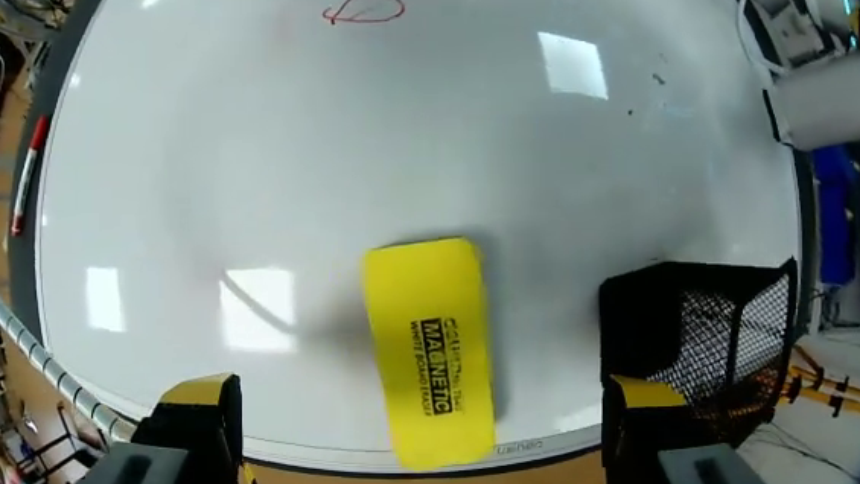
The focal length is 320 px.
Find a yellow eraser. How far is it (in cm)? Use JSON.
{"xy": [422, 288], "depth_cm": 13.1}
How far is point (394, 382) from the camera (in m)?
0.131
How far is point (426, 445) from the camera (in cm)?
13.0
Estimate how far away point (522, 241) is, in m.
0.161
